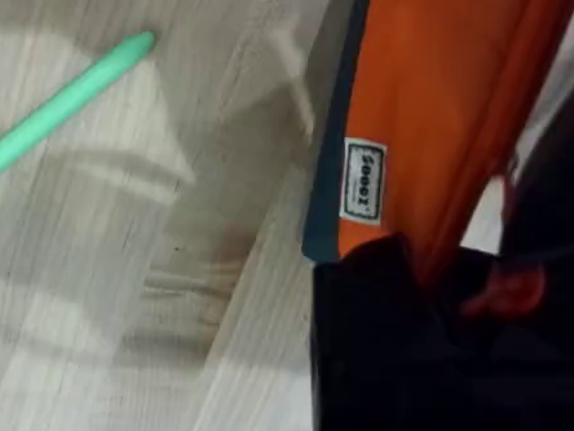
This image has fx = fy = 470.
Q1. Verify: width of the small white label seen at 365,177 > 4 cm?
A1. No

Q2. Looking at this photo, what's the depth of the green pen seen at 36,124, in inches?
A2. Close to 7.7 in.

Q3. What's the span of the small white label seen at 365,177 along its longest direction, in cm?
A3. Estimated 3.5 cm.

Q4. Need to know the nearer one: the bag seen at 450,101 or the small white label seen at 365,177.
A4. The closer one is the bag.

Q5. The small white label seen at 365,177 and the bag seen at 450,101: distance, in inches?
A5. Looks like 1.8 in.

